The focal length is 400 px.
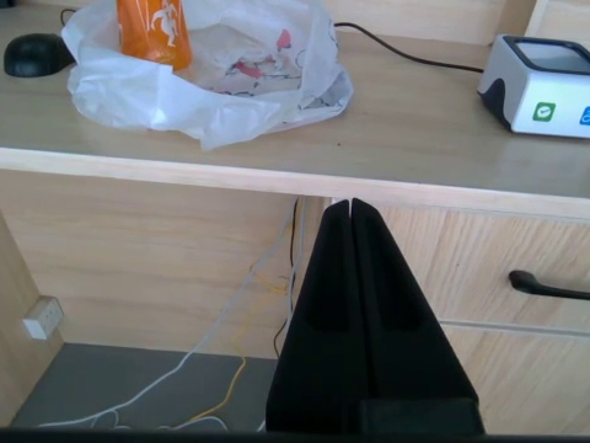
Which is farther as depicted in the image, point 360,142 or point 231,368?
point 231,368

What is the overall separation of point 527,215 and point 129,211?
0.795 metres

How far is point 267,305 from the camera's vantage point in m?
1.033

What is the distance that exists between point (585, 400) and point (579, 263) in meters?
0.234

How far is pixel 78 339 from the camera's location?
3.889ft

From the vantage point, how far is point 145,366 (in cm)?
113.8

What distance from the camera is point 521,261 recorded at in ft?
1.038

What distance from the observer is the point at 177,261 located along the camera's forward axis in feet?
3.159

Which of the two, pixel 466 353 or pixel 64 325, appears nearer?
pixel 466 353

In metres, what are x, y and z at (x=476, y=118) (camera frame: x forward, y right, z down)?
(0.376, 0.173, -0.098)

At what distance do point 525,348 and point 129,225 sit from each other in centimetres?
80.2

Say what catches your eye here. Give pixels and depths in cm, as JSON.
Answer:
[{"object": "drawer fronts", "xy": [580, 291], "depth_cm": 34.3}]

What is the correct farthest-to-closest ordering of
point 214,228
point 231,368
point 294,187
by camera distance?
point 231,368 → point 214,228 → point 294,187

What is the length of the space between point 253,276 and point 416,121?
67.3 centimetres

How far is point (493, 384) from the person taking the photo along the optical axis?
42.9 cm

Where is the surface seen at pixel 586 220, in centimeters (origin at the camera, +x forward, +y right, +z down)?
(28.7, 21.9, 0.0)

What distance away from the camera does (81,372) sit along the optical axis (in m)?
1.121

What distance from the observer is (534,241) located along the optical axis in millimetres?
300
